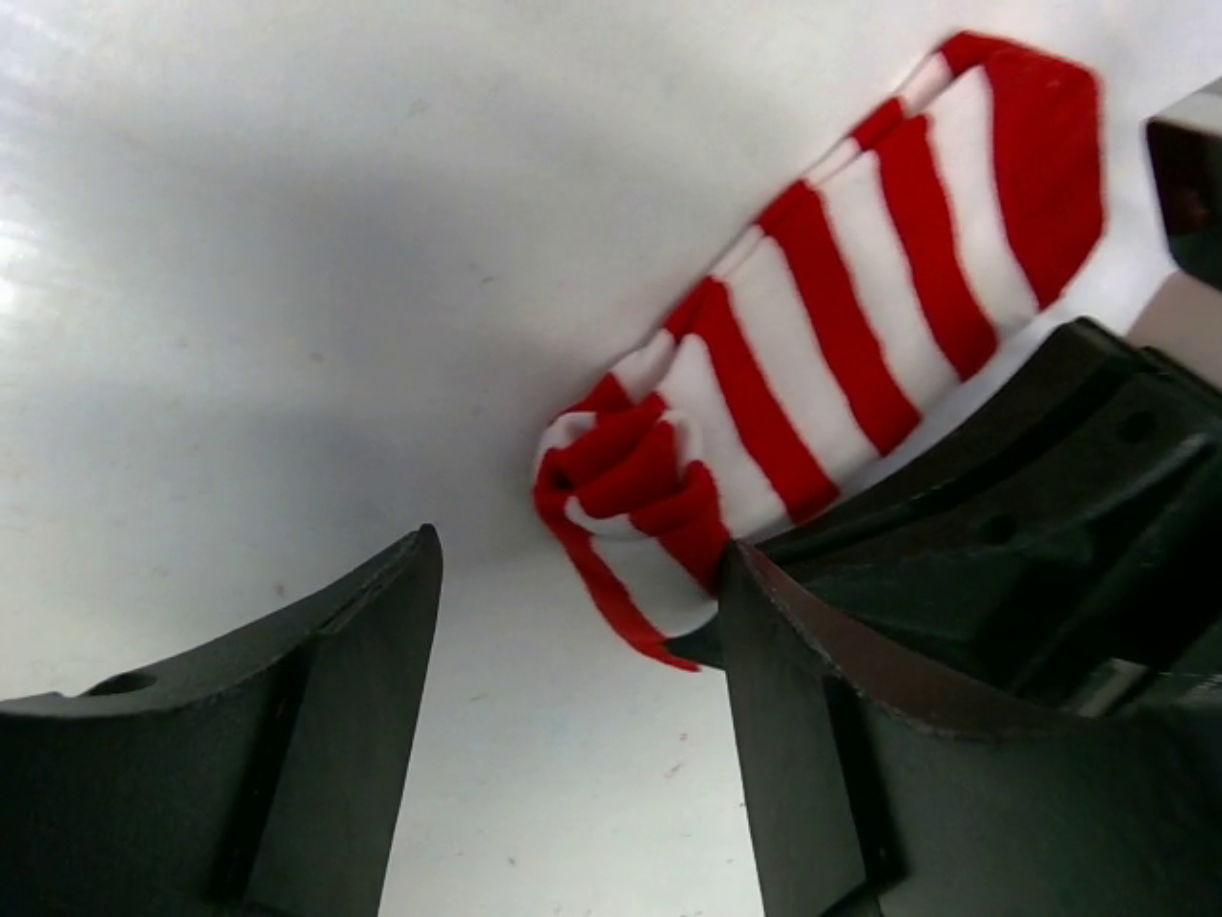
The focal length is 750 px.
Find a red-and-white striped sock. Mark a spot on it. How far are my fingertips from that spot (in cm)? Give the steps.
Where the fingertips would meet: pixel (578, 552), depth: about 14.9 cm
Red-and-white striped sock: pixel (875, 285), depth: about 18.9 cm
Ahead = object depth - fingertip depth = 18.9 - 14.9 = 4.0 cm
Right of the fingertips: about 7.4 cm
Down from the fingertips: about -6.3 cm
Total distance = sqrt(ahead^2 + right^2 + down^2) = sqrt(4.0^2 + 7.4^2 + (-6.3)^2) = 10.5 cm
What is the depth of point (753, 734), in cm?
11.5
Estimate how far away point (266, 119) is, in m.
0.120
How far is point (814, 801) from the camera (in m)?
0.082
